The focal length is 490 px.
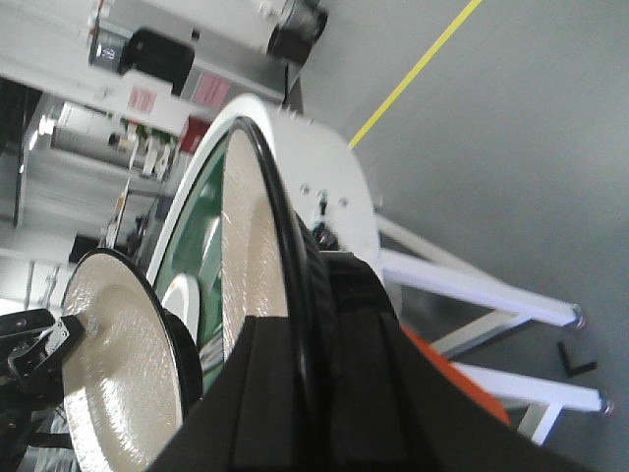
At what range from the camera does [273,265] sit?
0.646 feet

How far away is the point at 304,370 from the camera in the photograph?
0.094m

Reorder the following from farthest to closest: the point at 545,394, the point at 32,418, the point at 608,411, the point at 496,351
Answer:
1. the point at 496,351
2. the point at 608,411
3. the point at 545,394
4. the point at 32,418

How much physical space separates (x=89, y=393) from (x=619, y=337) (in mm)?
1144

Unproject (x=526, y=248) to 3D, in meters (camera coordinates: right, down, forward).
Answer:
(0.612, 0.079, 1.414)

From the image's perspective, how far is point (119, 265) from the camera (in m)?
0.365

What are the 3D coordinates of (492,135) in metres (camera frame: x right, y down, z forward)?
(0.601, -0.289, 1.646)

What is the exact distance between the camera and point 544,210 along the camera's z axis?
138.4 cm

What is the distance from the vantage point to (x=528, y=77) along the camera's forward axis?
5.120 ft

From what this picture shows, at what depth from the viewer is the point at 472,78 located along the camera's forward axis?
5.979 feet

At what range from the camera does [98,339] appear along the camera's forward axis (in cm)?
41.4

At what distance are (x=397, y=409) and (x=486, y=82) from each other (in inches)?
72.43

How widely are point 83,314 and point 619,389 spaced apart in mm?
1141

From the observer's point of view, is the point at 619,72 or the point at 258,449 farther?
the point at 619,72

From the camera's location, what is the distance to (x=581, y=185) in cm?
129.9

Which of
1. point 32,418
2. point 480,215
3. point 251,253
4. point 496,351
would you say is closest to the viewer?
point 251,253

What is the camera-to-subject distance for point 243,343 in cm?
10.4

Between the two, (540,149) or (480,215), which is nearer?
(540,149)

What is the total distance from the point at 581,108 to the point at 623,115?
0.133 m

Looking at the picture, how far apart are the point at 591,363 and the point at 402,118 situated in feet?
4.481

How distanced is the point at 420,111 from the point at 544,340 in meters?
1.140

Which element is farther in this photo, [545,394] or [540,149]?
[540,149]

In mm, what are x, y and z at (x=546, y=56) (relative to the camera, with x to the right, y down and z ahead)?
(716, -508, 1511)
